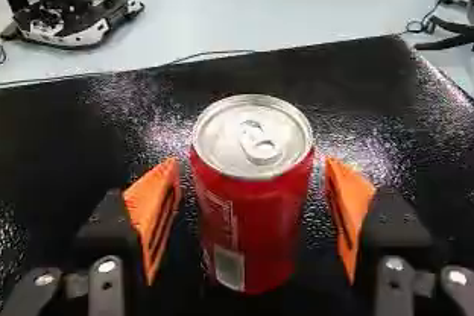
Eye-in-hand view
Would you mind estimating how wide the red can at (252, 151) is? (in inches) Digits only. 1.9
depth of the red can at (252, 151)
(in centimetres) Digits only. 15.2
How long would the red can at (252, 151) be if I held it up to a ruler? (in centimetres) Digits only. 10.6
